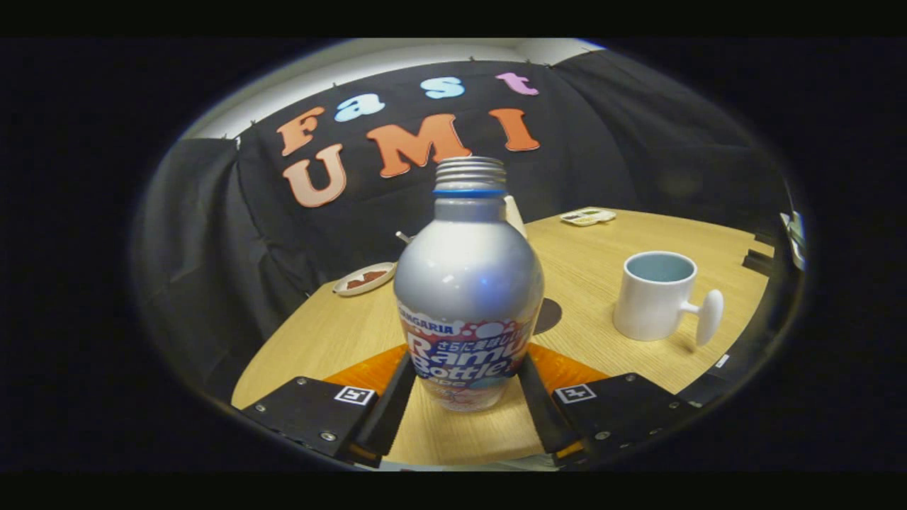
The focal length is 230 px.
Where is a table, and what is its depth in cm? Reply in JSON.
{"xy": [601, 247], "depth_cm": 33.8}
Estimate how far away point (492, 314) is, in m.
0.08
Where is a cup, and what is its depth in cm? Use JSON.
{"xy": [655, 294], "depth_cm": 12.6}
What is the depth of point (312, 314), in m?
0.47
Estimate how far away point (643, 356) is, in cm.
13.3
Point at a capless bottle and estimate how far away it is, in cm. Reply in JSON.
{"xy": [467, 297], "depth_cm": 8.1}
